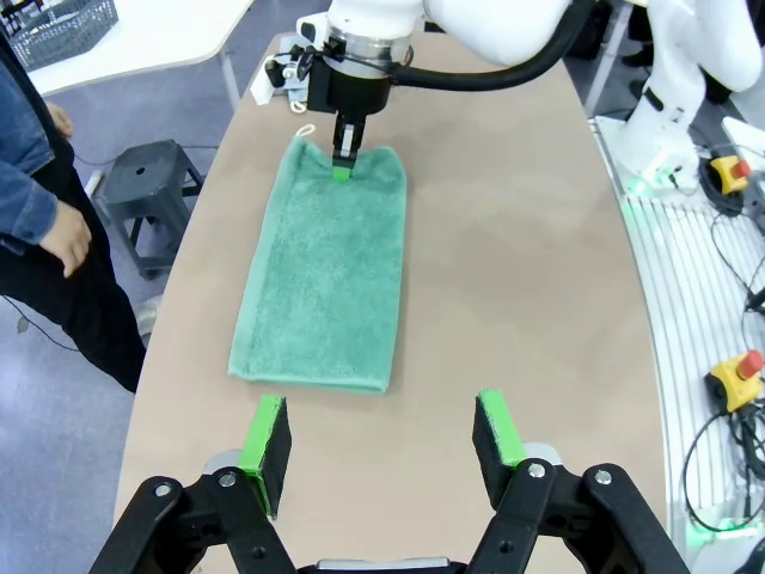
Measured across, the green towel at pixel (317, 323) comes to 18 centimeters.
